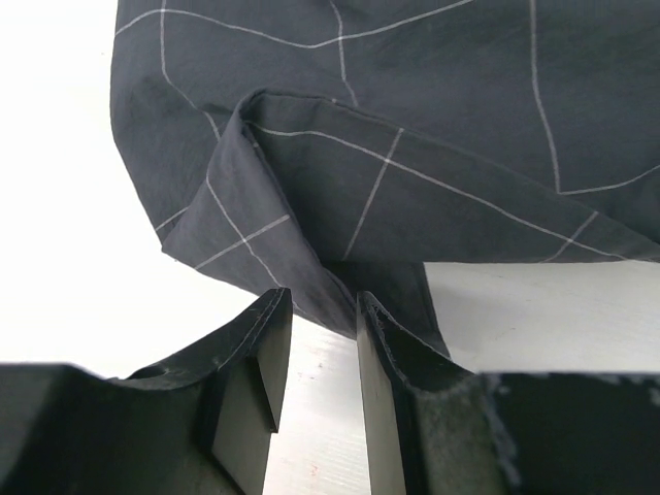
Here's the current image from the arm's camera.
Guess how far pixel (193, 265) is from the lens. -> about 21.9 centimeters
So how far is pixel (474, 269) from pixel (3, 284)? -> about 30.6 centimeters
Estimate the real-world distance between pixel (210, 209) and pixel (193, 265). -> about 3.8 centimeters
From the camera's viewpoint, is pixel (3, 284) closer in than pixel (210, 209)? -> no
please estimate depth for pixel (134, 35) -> about 21.8 centimeters
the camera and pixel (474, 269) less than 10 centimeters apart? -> no
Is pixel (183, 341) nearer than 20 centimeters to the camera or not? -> no
